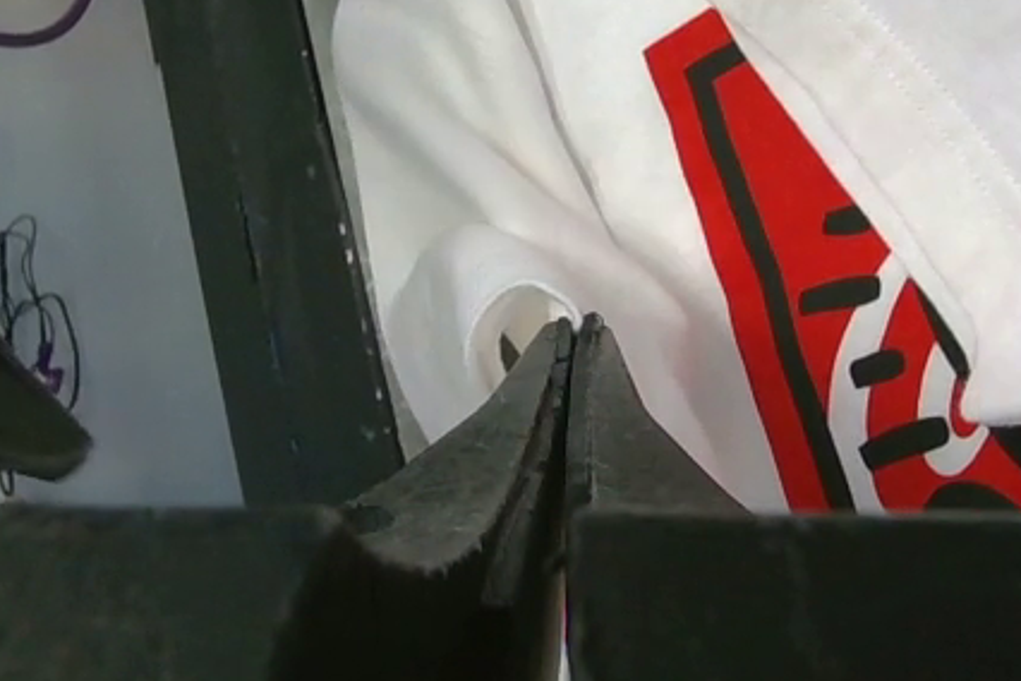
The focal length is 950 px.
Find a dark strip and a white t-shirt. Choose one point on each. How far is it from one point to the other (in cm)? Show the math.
Dark strip: pixel (909, 440), depth: about 20.0 cm
White t-shirt: pixel (583, 140), depth: about 26.3 cm
Gap across the image: about 10.0 cm
Depth gap = 26.3 - 20.0 = 6.3 cm
Straight-line distance = sqrt(gap across the image^2 + depth gap^2) = sqrt(10.0^2 + 6.3^2) = 11.8 cm
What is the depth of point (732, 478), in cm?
23.2
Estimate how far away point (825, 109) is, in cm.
21.0
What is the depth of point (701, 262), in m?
0.237
